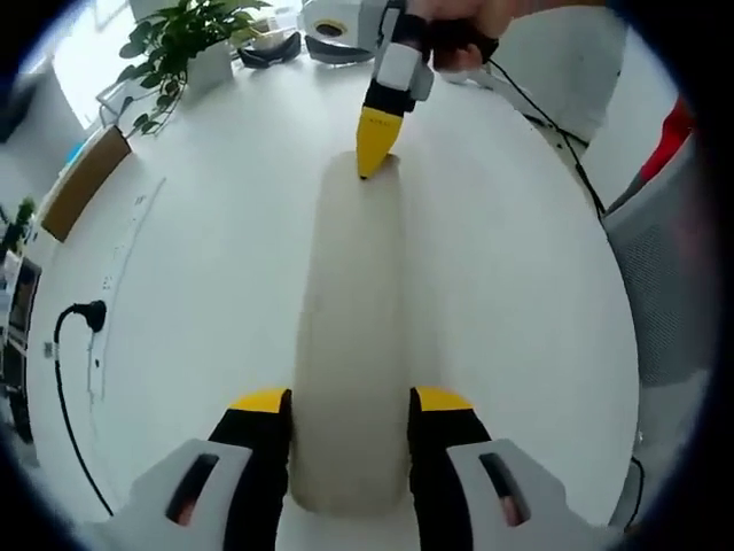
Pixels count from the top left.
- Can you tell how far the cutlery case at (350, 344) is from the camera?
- 108 millimeters
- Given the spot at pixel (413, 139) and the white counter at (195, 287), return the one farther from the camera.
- the spot at pixel (413, 139)
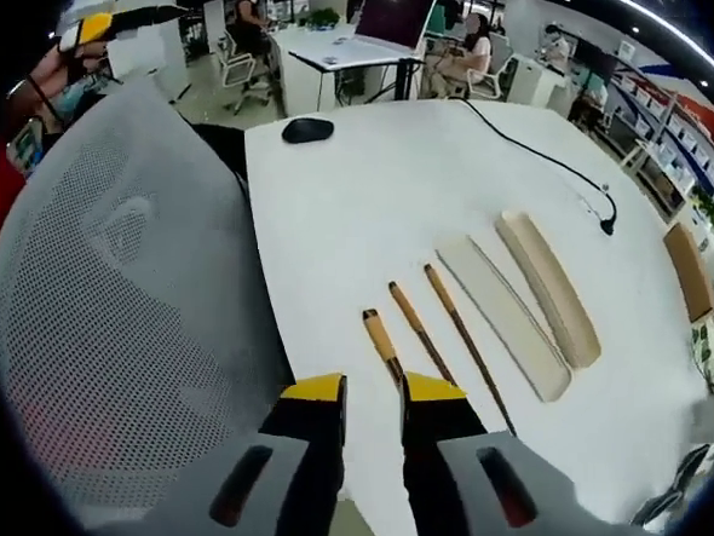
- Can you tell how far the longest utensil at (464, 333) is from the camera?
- 243 millimeters
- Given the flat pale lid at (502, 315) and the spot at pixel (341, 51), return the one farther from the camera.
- the spot at pixel (341, 51)
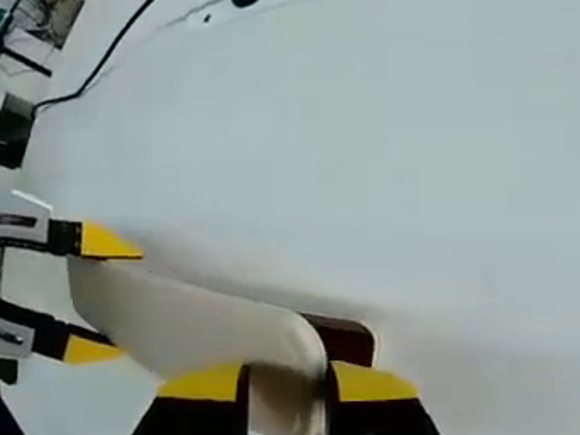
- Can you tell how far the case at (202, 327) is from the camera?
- 147 millimeters
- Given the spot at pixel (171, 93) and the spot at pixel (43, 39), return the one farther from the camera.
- the spot at pixel (43, 39)
